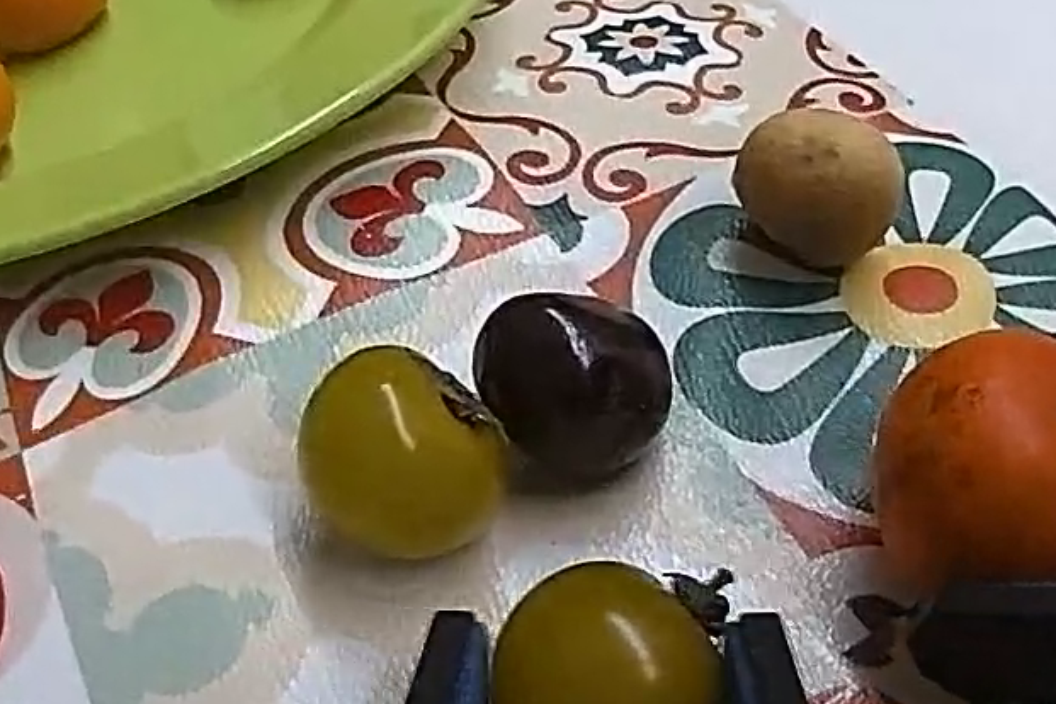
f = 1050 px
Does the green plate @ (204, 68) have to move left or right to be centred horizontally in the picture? Right.
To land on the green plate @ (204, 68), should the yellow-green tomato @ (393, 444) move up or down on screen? Up.
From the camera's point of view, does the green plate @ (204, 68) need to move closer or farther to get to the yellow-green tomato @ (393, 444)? Closer.
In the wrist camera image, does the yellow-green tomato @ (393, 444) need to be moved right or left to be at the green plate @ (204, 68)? Left.
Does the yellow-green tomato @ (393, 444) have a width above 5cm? No.
